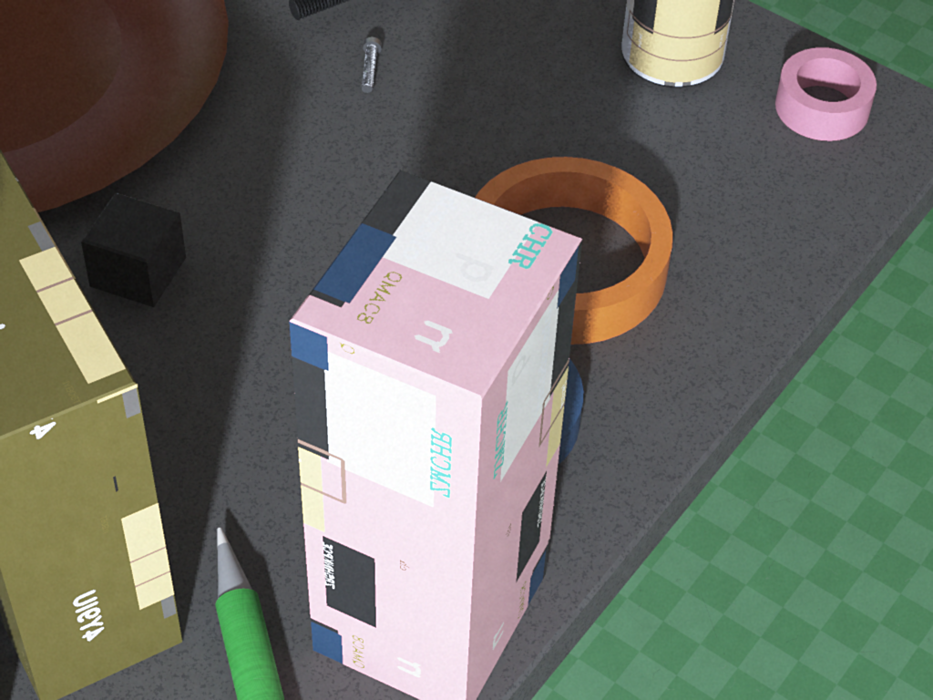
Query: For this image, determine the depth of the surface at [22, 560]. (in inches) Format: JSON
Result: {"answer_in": 26.2}
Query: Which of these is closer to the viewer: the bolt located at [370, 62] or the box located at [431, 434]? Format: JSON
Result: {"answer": "box"}
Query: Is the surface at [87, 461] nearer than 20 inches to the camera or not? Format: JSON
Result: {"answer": false}
